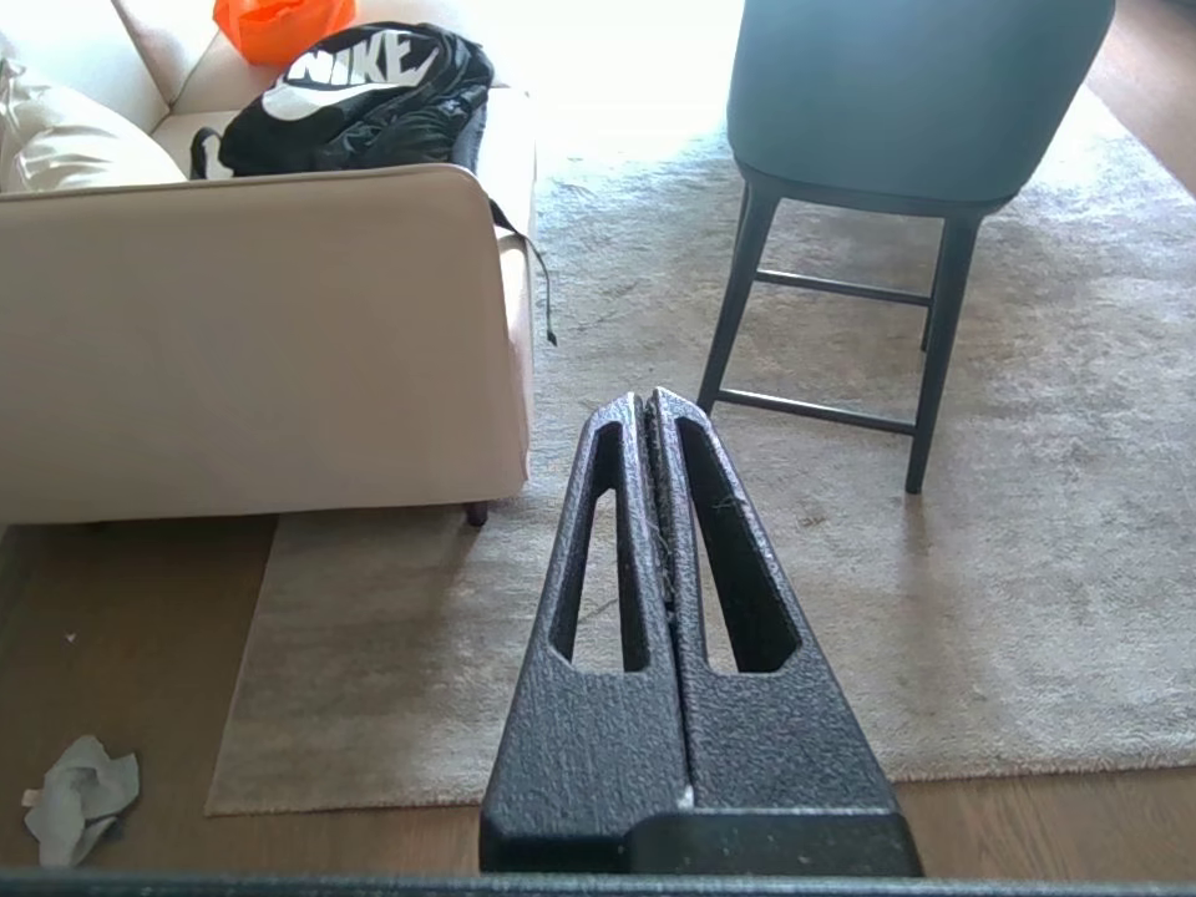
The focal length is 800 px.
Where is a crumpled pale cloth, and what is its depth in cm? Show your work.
Position in the image: (79, 796)
Edge pixels: (46, 774), (110, 828)
Apparent span = sqrt((110 - 46)^2 + (828 - 774)^2) = 84 px
Real span ≈ 11.0 cm
Distance from the camera = focal length * real span / apparent span = 800 * 11.0 / 84 = 104.8 cm
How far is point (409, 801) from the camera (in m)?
1.04
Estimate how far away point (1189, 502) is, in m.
1.29
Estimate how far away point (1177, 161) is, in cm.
192.9
